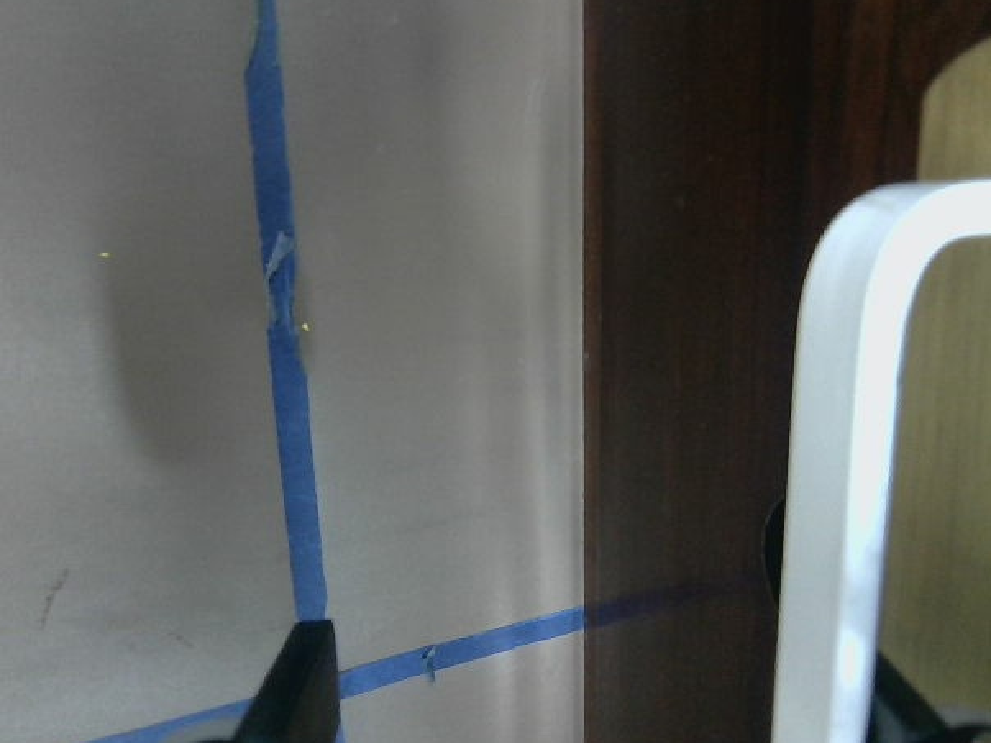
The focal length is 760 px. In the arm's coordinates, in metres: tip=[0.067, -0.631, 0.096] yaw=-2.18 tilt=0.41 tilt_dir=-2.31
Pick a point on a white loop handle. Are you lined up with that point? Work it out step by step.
White loop handle: pixel (844, 458)
Going straight down, the gripper lands at: (420, 489)
Error right in the picture: about 0.028 m
Error up in the picture: about 0.046 m
Picture right, in the arm's axes = (cos(yaw), sin(yaw)) = (cos(-2.18), sin(-2.18)) = (-0.572, -0.820)
Picture up, in the arm's axes = (-sin(yaw), cos(yaw)) = (0.820, -0.572)
Move = error right * picture right + error up * picture up = 0.028 * (-0.572, -0.820) + 0.046 * (0.820, -0.572) = (0.022, -0.049) m
Target = tip + move = (0.067, -0.631) + (0.022, -0.049) = (0.089, -0.680) m
Distance to move = sqrt(0.022^2 + (-0.049)^2) = 0.054 m
Lined up (within 0.02 m)? 0.054 >= 0.02, so no
